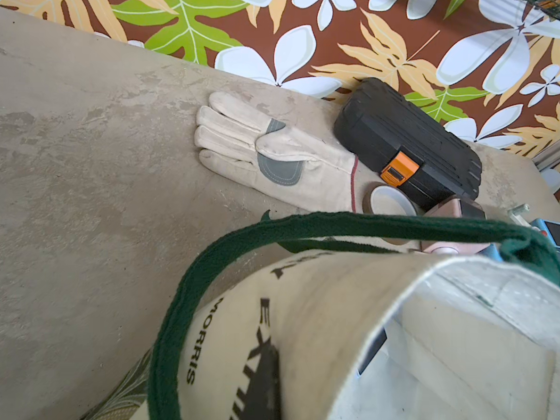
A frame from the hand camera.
The camera sees the spot at pixel (x=339, y=370) at a depth of 7 centimetres.
From the camera's viewpoint, the farther of the spot at pixel (x=541, y=192) and the spot at pixel (x=202, y=9) is the spot at pixel (x=541, y=192).
The spot at pixel (x=210, y=40) sits 48 centimetres from the camera.
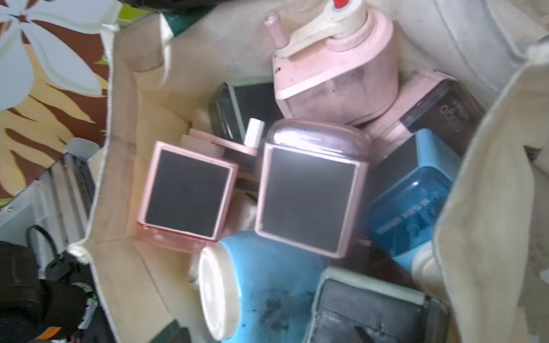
The camera sees the spot at pixel (x=216, y=206) at a depth of 17 centimetres.
From the camera's viewpoint, the farther of the spot at pixel (x=54, y=122) and the spot at pixel (x=6, y=266) is the spot at pixel (x=54, y=122).
The spot at pixel (x=253, y=321) sits 13 centimetres from the camera.
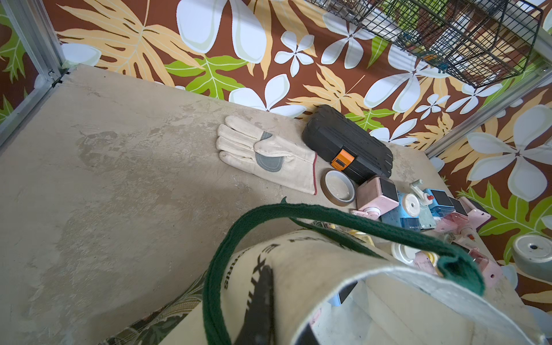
The camera sees the spot at pixel (x=138, y=87) at a depth of 43 centimetres.
From the camera's viewpoint, the farther of the spot at pixel (x=304, y=77) and the spot at pixel (x=166, y=17) is the spot at pixel (x=304, y=77).
The spot at pixel (x=385, y=60) sits 49 centimetres from the camera.
